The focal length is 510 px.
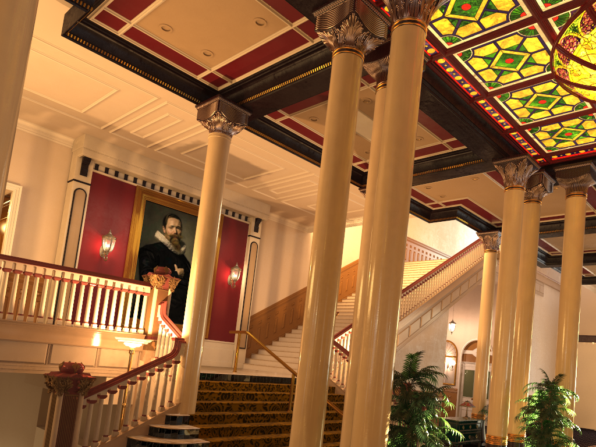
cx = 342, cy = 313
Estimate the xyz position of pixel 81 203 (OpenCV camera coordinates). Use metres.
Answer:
(-5.66, -2.42, 11.12)

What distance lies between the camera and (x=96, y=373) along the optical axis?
804 centimetres

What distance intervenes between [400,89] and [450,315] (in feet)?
57.6

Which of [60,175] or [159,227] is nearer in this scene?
[60,175]

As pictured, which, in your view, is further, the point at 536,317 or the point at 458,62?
the point at 536,317

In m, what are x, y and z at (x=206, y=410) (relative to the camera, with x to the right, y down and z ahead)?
(-2.11, 1.58, 8.23)

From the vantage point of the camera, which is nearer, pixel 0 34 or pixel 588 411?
pixel 0 34

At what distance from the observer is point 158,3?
6.34 meters

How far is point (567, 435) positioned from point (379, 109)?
584 cm

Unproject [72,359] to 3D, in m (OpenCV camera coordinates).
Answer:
(-4.05, 0.70, 7.75)

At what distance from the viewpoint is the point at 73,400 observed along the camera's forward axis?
6.50 m

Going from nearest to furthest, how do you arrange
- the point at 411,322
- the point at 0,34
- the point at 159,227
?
the point at 0,34
the point at 159,227
the point at 411,322

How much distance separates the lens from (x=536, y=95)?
762 cm

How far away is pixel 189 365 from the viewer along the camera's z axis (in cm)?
774

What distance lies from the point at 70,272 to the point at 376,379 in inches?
216

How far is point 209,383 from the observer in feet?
29.3

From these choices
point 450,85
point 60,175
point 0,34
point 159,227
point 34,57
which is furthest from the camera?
point 159,227

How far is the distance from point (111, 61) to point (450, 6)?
211 inches

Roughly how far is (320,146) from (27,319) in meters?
6.05

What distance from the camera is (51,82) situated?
8836 millimetres

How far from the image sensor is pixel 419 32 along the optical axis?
16.7ft

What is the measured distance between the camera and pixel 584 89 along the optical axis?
22.4 ft

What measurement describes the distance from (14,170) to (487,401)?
1741cm
